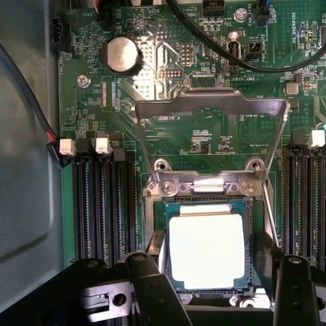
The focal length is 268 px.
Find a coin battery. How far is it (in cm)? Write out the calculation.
Location: (122, 55)
Opposite edges: (102, 56), (141, 56)
Size in the image = 141 - 102 = 39 px
Physical size ≈ 2.4 cm
Depth = focal length * physical size / size in the image = 268 * 2.4 / 39 = 16.5 cm
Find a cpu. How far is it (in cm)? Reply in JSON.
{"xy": [207, 250], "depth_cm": 15.4}
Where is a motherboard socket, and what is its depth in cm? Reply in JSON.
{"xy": [157, 204], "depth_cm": 16.1}
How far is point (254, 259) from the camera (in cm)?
14.8
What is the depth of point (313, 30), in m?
0.155
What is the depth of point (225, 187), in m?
0.156
